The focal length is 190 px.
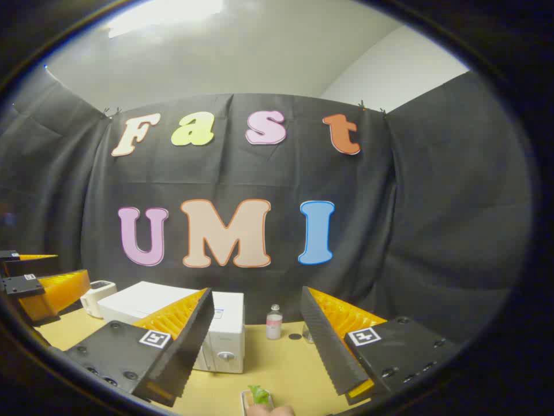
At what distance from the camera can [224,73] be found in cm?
138.8

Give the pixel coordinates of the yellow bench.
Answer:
(285,370)

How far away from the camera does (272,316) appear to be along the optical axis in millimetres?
596

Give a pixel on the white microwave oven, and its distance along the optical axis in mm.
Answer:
(225, 329), 333 mm

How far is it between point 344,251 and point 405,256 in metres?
0.331

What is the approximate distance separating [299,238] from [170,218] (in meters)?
0.563

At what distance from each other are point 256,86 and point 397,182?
1.908 meters

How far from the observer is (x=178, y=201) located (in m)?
0.709

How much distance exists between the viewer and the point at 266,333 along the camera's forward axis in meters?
0.592

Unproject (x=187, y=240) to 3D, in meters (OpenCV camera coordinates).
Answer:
(-0.370, 0.155, 0.697)

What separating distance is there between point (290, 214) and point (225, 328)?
55.9cm

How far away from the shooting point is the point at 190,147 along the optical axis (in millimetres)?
751

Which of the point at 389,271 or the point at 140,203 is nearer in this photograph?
the point at 140,203

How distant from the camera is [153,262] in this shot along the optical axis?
0.655 m

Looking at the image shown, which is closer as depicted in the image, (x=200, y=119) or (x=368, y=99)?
(x=200, y=119)

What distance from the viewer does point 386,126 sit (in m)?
0.912

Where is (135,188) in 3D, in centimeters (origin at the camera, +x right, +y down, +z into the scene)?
(-66.2, -11.0, 67.9)

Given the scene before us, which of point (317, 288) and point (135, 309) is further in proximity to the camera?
point (317, 288)

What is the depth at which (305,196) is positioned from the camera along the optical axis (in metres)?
0.801
